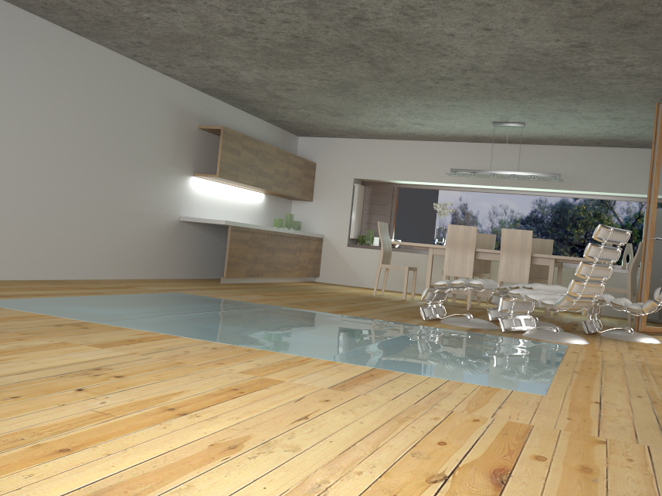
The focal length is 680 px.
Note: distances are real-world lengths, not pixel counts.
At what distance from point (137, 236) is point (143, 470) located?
6602 millimetres

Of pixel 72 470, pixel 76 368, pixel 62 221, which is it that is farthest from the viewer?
pixel 62 221

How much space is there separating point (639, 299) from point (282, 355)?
4963mm

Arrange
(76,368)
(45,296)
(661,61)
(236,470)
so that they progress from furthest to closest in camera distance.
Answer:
(661,61), (45,296), (76,368), (236,470)

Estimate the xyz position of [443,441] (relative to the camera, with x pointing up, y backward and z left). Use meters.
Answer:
(-0.61, -2.16, -0.35)

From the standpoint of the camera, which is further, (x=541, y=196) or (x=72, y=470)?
(x=541, y=196)

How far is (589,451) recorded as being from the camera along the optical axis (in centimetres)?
221

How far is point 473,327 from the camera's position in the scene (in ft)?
19.8

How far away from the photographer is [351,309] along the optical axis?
6.72 m

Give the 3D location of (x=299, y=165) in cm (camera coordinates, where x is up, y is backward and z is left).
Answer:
(133, -1100, 51)

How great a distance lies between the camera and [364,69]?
7.04 metres

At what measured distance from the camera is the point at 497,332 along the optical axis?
232 inches

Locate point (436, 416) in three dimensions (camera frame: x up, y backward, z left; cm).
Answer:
(-61, -250, -39)

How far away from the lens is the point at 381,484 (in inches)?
67.2

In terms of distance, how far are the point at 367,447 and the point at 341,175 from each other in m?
9.62

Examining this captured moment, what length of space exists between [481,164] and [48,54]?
652 cm

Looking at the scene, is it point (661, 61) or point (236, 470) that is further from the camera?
point (661, 61)

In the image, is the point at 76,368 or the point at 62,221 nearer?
the point at 76,368

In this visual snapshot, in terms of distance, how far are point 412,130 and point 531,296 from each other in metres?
5.01

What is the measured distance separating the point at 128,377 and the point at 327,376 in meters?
0.88

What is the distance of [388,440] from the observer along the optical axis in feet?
6.95

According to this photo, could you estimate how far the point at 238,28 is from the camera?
19.9 ft

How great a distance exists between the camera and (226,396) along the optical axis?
249 centimetres
